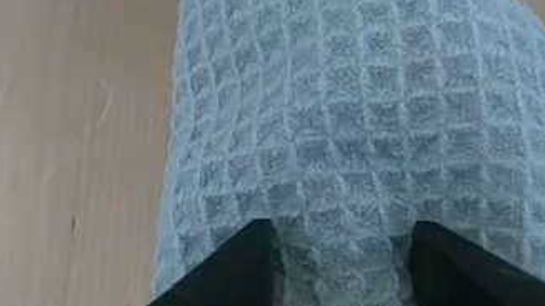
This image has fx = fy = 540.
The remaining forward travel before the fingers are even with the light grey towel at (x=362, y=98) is 9 millimetres.
